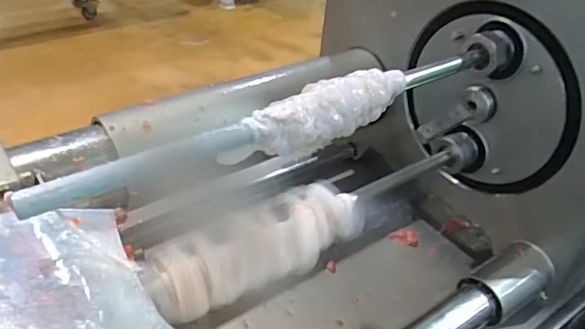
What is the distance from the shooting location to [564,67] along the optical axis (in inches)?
22.65

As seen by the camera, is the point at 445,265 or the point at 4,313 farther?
the point at 445,265

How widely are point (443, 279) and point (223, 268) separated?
0.41 meters

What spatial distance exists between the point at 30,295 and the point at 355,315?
0.46 m

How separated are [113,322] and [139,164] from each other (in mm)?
118

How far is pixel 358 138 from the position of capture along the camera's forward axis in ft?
2.95

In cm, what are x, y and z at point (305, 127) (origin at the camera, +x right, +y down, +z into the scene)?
(1.2, -3.4, 46.1)

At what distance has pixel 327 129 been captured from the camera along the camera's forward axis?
480mm

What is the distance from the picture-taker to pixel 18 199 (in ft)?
1.14

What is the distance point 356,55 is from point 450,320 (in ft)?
1.42

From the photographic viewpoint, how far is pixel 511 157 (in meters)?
0.66

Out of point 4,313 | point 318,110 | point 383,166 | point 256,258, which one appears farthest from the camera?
point 383,166

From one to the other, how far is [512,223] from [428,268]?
6.01 inches

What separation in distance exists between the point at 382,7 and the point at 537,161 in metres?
0.31

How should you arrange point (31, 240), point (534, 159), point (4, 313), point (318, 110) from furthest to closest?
point (534, 159) → point (318, 110) → point (31, 240) → point (4, 313)

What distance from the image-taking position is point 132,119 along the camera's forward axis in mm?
617

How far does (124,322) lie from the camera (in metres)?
0.35

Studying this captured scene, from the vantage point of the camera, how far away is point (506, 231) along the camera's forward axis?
71.2 centimetres

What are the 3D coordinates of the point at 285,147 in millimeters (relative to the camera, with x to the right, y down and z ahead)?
(-6, -16, 462)

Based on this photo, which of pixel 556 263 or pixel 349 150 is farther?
pixel 349 150

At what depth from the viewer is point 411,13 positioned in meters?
0.72

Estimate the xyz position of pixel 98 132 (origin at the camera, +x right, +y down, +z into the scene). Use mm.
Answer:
(-229, -38, 600)

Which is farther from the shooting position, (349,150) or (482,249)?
(349,150)
